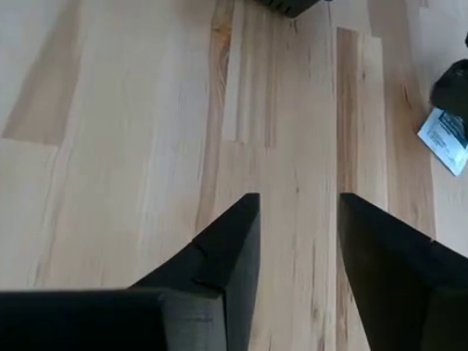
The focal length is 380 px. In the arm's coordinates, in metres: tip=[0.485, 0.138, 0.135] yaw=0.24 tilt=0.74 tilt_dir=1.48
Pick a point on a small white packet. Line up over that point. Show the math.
Small white packet: at (443, 130)
Going straight down, the gripper lands at: (223, 241)
Offset right in the picture ≈ 0.187 m
Offset up in the picture ≈ 0.097 m
Picture right, in the arm's axes = (cos(yaw), sin(yaw)) = (cos(0.24), sin(0.24)) = (0.971, 0.238)
Picture up, in the arm's axes = (-sin(yaw), cos(yaw)) = (-0.238, 0.971)
Move = offset right * picture right + offset up * picture up = 0.187 * (0.971, 0.238) + 0.097 * (-0.238, 0.971) = (0.158, 0.139) m
Target = tip + move = (0.485, 0.138) + (0.158, 0.139) = (0.643, 0.277) m
Length of the move = sqrt(0.158^2 + 0.139^2) = 0.210 m
Lined up to begin with (within 0.02 m)? 0.210 >= 0.02, so no
